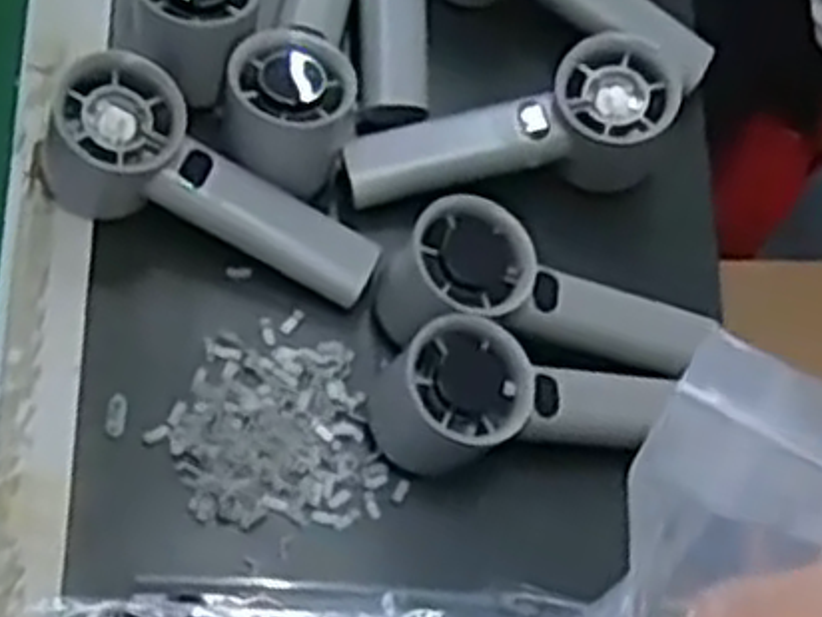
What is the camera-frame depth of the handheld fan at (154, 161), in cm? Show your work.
Opposite edges: (44, 132), (379, 251)
Physical size across the view ≈ 16.3 cm
Apparent size = √((379 - 44)² + (251 - 132)²) = 356 px
Focal length ≈ 1310 px
Distance from the camera = focal length · physical size / apparent size = 1310 · 16.3 / 356 = 60.0 cm
